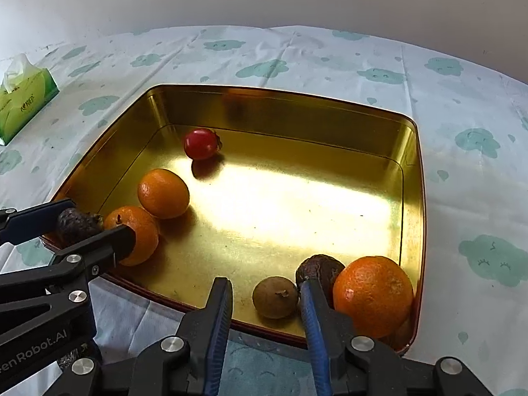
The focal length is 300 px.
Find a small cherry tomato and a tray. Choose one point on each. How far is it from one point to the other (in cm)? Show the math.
Small cherry tomato: at (200, 143), depth ≈ 24.5 cm
Tray: at (309, 175), depth ≈ 23.8 cm
Offset across the image ≈ 9.4 cm
Depth offset = 24.5 - 23.8 = 0.7 cm
Straight-line distance = √(offset across the image² + depth offset²) = √(9.4² + 0.7²) = 9.4 cm
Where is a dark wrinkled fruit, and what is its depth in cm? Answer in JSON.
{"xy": [322, 267], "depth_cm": 15.8}
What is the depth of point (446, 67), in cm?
35.6
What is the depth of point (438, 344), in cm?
15.1
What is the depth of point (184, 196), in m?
0.208
